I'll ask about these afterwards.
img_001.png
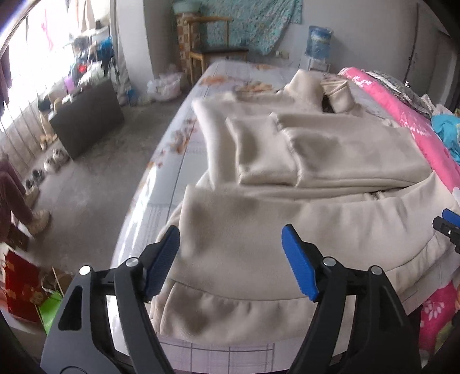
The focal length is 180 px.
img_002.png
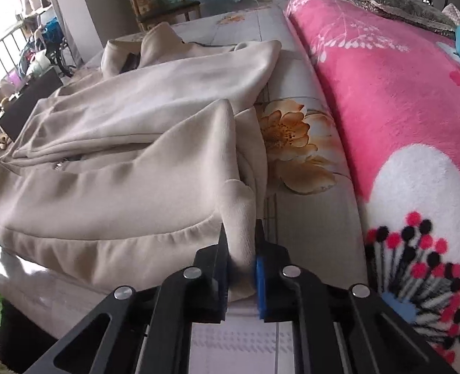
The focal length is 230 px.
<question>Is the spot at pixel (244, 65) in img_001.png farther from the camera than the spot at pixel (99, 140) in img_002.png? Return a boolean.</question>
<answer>true</answer>
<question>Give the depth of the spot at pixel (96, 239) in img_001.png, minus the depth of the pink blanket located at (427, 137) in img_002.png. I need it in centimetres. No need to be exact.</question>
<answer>49cm</answer>
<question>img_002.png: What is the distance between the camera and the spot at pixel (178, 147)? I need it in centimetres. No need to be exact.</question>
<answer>approx. 18cm</answer>
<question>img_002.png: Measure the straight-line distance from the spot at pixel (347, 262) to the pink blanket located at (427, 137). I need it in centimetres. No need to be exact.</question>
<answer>approx. 13cm</answer>
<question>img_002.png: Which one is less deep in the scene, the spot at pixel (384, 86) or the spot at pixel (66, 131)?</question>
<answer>the spot at pixel (384, 86)</answer>
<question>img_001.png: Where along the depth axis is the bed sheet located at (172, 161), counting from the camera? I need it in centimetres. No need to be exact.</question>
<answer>approx. 21cm</answer>
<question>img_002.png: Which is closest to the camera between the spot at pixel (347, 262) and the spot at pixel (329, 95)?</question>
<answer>the spot at pixel (347, 262)</answer>
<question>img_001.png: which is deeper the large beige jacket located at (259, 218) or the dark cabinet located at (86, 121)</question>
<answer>the dark cabinet</answer>
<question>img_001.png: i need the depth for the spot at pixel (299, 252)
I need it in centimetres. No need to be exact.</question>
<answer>approx. 8cm</answer>
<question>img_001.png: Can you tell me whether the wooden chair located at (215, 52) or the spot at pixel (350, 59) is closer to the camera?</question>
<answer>the wooden chair located at (215, 52)</answer>
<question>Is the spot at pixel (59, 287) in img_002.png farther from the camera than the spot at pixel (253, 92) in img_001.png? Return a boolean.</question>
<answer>false</answer>
